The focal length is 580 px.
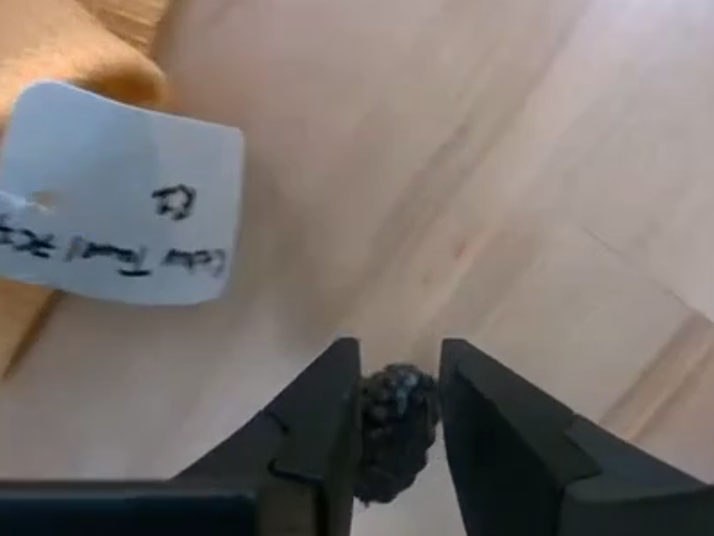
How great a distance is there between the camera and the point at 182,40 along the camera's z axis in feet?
0.376

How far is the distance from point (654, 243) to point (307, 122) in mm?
73

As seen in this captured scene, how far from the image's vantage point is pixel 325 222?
119 mm

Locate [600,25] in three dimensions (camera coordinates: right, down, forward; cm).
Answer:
(4.6, -4.6, 10.8)

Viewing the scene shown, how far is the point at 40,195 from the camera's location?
85 millimetres

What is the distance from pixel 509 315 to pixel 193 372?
7.0 cm

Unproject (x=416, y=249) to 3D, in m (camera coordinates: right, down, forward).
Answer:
(0.012, -0.004, 0.119)

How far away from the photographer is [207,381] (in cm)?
12.9

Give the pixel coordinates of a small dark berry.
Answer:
(395, 431)

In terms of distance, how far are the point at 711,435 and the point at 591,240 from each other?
50 millimetres

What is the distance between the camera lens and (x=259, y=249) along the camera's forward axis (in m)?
0.122

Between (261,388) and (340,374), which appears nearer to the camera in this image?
(340,374)

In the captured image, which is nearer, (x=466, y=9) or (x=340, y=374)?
(x=340, y=374)

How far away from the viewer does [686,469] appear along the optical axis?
12.2 centimetres

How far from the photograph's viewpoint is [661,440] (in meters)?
0.122

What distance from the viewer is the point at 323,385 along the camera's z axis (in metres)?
0.082

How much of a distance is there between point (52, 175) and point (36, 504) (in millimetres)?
63
